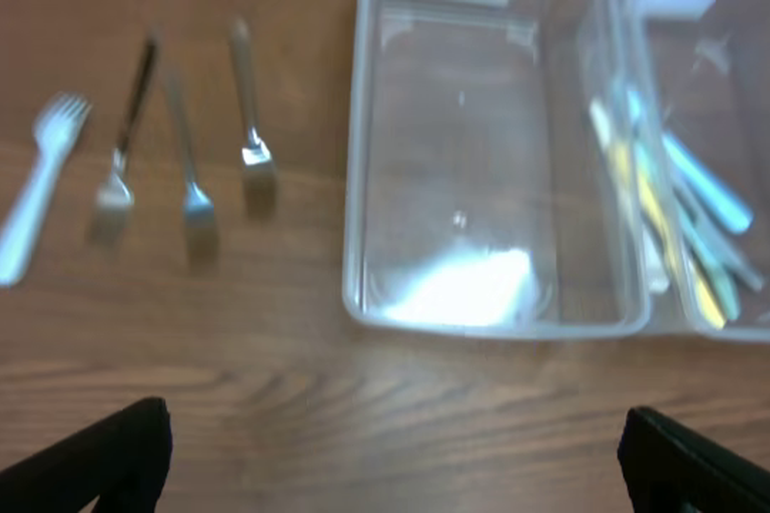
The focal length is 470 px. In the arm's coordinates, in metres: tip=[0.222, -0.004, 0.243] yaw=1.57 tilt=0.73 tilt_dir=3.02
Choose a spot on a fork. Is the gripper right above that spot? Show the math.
Fork: pixel (62, 118)
Where the gripper would land: (358, 396)
Error right in the image: about -0.243 m
Error up in the image: about 0.209 m
Image right, in the arm's axes = (cos(yaw), sin(yaw)) = (cos(1.57), sin(1.57)) = (0.001, 1.000)
Image up, in the arm's axes = (-sin(yaw), cos(yaw)) = (-1.000, 0.001)
Move = error right * image right + error up * image up = -0.243 * (0.001, 1.000) + 0.209 * (-1.000, 0.001) = (-0.209, -0.243) m
Target = tip + move = (0.222, -0.004) + (-0.209, -0.243) = (0.013, -0.247) m
Distance to move = sqrt((-0.209)^2 + (-0.243)^2) = 0.321 m
Lined up (within 0.02 m)? 0.321 >= 0.02, so no
